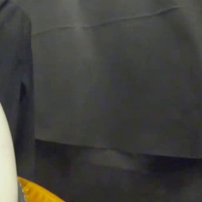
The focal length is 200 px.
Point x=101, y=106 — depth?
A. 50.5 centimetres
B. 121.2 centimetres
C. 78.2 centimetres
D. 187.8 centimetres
A
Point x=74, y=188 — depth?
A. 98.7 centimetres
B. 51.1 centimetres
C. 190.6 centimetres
B
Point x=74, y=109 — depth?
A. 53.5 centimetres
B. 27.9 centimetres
A
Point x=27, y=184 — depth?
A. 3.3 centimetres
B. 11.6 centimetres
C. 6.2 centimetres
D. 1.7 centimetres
B
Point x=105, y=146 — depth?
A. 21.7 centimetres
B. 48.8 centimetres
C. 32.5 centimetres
B
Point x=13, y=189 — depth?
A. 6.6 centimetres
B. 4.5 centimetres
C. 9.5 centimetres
C
